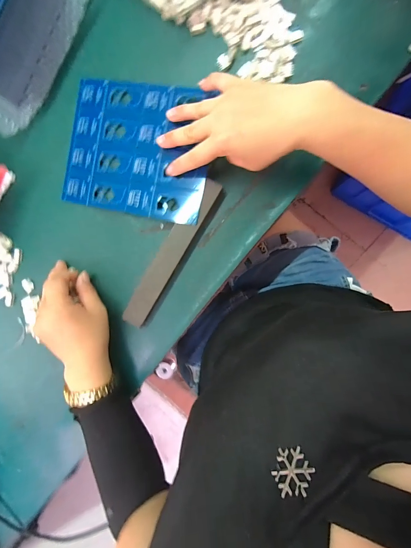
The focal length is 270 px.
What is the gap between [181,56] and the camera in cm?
34.0

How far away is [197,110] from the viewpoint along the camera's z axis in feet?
0.966

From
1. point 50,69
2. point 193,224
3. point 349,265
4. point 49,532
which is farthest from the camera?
point 349,265

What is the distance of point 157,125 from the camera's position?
0.332 m

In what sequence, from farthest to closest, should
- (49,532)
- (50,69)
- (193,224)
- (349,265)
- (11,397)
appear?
(349,265)
(49,532)
(11,397)
(50,69)
(193,224)

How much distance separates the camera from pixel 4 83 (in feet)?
1.103

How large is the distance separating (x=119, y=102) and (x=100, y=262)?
0.684 ft

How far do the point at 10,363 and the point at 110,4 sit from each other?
50.0 cm

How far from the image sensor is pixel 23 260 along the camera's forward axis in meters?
0.378

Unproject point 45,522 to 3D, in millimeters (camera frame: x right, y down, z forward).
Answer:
(-290, 452, 486)

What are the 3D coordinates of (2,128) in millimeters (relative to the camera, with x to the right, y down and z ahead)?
(-265, -191, 350)

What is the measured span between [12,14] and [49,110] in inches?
3.86

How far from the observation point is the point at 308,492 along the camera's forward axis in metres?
0.157

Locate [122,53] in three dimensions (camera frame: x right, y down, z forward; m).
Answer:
(-0.108, -0.286, 0.348)

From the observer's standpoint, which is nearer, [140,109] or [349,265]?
[140,109]

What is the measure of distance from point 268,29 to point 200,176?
7.25 inches

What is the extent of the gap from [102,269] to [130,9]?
0.328 metres

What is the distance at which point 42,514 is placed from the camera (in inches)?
19.17

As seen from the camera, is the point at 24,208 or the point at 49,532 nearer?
the point at 24,208

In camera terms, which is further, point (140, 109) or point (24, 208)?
point (24, 208)

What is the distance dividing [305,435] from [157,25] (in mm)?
463

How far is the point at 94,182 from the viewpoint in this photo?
0.353m

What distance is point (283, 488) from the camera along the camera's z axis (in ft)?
0.542
